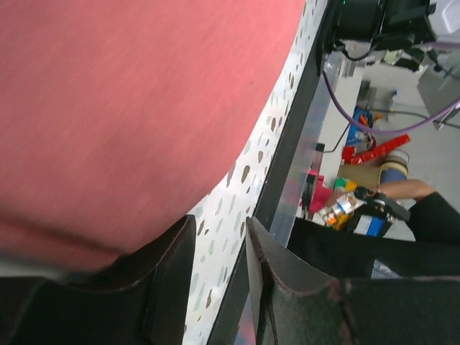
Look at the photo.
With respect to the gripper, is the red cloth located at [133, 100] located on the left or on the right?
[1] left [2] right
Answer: [1]
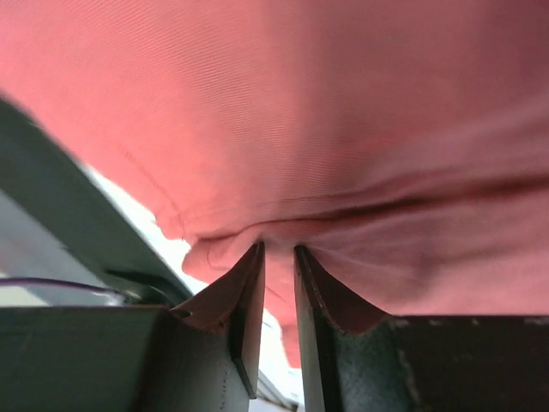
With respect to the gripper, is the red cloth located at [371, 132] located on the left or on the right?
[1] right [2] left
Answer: [1]
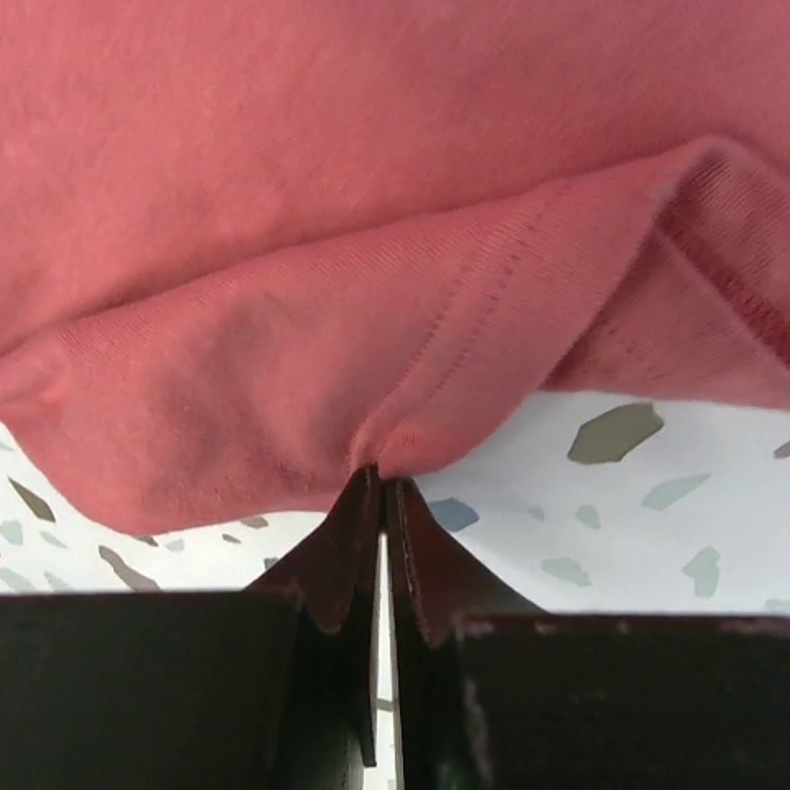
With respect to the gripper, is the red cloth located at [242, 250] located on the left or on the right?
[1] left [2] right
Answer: [1]
